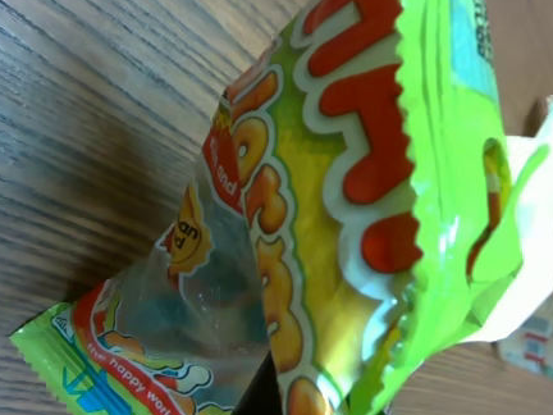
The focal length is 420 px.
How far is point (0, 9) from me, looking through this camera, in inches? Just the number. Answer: 4.6
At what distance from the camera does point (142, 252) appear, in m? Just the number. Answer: 0.147
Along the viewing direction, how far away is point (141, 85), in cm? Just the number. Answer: 14.0
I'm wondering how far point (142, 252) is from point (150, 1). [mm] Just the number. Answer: 84
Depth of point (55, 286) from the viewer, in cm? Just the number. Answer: 13.2
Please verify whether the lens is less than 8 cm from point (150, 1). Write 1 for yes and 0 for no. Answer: 0
